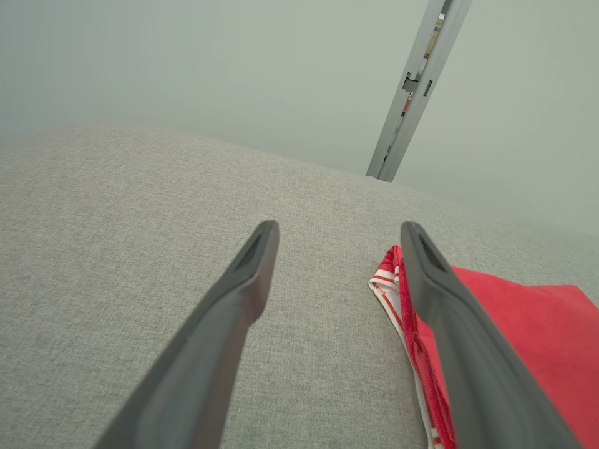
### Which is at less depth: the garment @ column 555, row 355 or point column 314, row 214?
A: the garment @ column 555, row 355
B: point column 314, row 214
A

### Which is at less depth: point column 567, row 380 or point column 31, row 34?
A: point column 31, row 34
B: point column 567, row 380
B

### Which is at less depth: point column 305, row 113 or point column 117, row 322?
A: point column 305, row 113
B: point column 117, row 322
B

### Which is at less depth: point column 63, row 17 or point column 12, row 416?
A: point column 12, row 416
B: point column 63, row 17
A

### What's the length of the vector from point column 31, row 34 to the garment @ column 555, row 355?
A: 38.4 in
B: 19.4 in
A

